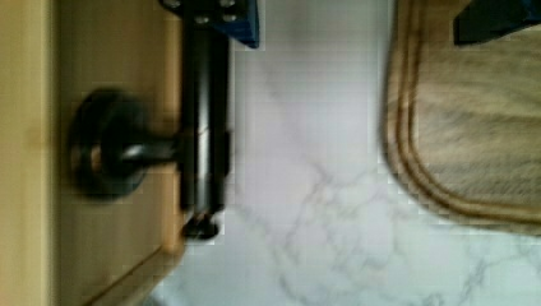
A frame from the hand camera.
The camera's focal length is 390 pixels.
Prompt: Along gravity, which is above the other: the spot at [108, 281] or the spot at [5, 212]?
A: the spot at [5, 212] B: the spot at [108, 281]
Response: A

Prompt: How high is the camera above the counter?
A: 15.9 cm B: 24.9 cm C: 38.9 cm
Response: B

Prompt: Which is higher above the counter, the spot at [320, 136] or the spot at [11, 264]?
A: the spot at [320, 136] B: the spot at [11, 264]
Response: B

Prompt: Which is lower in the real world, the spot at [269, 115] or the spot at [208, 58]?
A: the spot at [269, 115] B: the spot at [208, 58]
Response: A

